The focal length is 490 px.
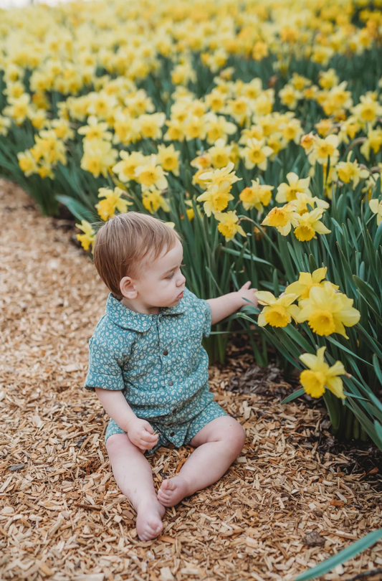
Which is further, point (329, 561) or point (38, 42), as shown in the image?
point (38, 42)

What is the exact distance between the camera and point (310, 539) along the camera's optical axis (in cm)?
151

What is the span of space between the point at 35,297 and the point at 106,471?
1.44 meters

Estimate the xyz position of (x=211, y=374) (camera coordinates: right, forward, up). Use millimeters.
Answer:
(99, 2330, -401)

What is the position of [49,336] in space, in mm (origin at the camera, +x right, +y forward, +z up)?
(-758, 2615, -243)

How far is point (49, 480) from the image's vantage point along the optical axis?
1.78 m

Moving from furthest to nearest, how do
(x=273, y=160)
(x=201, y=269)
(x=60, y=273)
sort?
(x=60, y=273) → (x=273, y=160) → (x=201, y=269)

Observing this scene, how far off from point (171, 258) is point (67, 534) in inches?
37.6

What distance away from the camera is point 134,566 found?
146cm

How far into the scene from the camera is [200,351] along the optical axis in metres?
1.97

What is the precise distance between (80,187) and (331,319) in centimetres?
216

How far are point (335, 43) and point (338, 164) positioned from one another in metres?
3.09

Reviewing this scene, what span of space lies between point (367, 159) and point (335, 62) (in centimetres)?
263

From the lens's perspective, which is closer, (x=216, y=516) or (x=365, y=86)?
(x=216, y=516)

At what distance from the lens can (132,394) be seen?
1.80m

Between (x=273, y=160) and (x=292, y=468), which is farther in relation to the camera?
(x=273, y=160)

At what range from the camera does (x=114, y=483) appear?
175 cm

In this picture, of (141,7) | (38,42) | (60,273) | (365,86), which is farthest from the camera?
(141,7)

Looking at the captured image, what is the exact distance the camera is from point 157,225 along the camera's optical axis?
169 cm

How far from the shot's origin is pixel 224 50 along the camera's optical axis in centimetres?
489

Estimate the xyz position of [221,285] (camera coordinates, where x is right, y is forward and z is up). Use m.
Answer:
(0.14, 2.21, 0.02)

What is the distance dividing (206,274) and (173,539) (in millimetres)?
1089

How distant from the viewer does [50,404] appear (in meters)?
2.15
